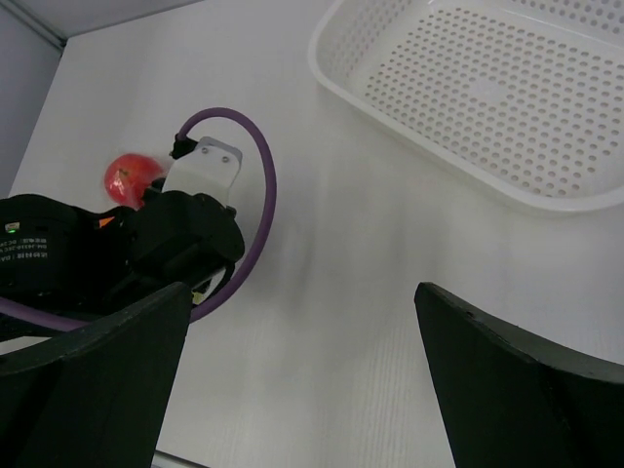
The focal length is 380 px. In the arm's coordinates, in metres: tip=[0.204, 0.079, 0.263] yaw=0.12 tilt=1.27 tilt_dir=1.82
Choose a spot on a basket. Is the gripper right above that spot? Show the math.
Basket: pixel (503, 90)
Spot straight below the gripper: (403, 347)
Gap right in the picture ≈ 0.129 m
Gap up in the picture ≈ 0.261 m
Picture right, in the arm's axes = (cos(yaw), sin(yaw)) = (cos(0.12), sin(0.12)) = (0.993, 0.120)
Picture up, in the arm's axes = (-sin(yaw), cos(yaw)) = (-0.120, 0.993)
Move = gap right × picture right + gap up × picture up = 0.129 × (0.993, 0.120) + 0.261 × (-0.120, 0.993) = (0.097, 0.275) m
Target = tip + move = (0.204, 0.079) + (0.097, 0.275) = (0.301, 0.354) m
Length of the move = √(0.097² + 0.275²) = 0.292 m
Lined up (within 0.02 m)? 0.292 ≥ 0.02, so no
